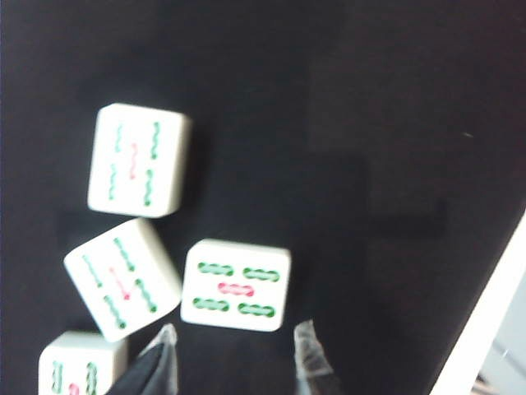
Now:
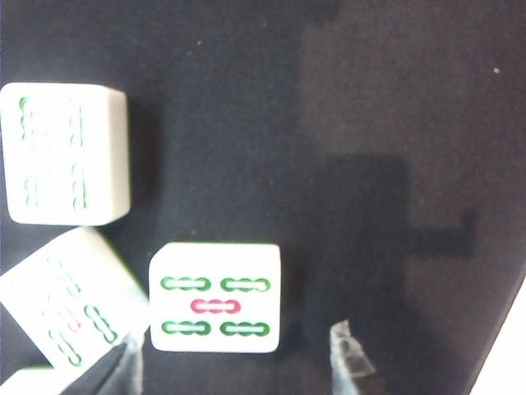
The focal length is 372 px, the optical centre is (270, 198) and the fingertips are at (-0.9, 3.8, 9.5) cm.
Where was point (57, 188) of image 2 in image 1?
[131, 188]
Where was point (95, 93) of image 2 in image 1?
[172, 118]
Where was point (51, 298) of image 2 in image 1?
[109, 271]
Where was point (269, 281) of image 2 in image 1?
[279, 273]
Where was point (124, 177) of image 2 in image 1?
[180, 183]
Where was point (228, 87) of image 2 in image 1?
[260, 113]
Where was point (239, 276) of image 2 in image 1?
[256, 267]
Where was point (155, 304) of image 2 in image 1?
[189, 283]
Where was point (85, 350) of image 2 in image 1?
[130, 316]
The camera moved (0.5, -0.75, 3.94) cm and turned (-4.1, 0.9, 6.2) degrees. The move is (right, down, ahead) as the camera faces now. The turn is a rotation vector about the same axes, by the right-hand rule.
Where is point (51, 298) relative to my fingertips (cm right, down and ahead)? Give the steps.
Match in image 1: (109, 271)
Lens distortion: small
Without the rotation = (109, 271) rotated by (4.1, -0.9, -6.2) degrees = (112, 261)
Shift in x = 112 - 51 = 61 px
Pixels from centre = 112 - 270 = -158 px
Depth = (focal length * move right - pixels from centre * move ahead) / shift = (372 * 0.5 - (-158) * 3.94) / 61 = (186 - (-622.52)) / 61 = 808.52 / 61 = 13.3 cm
Right of the camera = (x - centre x) * depth / focal length = (51 - 270) * 13.3 / 372 = -7.8 cm
Down from the camera = (y - centre y) * depth / focal length = (298 - 198) * 13.3 / 372 = 3.6 cm
From the fingertips = (right, down, depth) - fingertips = (-7.8, 3.6, 13.3) - (-0.9, 3.8, 9.5) = (-6.9, -0.2, 3.8) cm
Between the fingers? no
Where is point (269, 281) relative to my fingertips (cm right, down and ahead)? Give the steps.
Match in image 1: (279, 273)
Lens distortion: small
Without the rotation = (279, 273) rotated by (4.1, -0.9, -6.2) degrees = (280, 245)
Shift in y = 245 - 281 = -36 px
Pixels from centre = 245 - 198 = 47 px
Depth = (focal length * move down - pixels from centre * move ahead) / shift = (372 * (-0.75) - 47 * 3.94) / (-36) = (-279 - 185.18) / (-36) = -464.18 / (-36) = 12.9 cm
Right of the camera = (x - centre x) * depth / focal length = (269 - 270) * 12.9 / 372 = 0.0 cm
Down from the camera = (y - centre y) * depth / focal length = (281 - 198) * 12.9 / 372 = 2.9 cm
From the fingertips = (right, down, depth) - fingertips = (0.0, 2.9, 12.9) - (-0.9, 3.8, 9.5) = (0.9, -0.9, 3.4) cm
Between the fingers? no
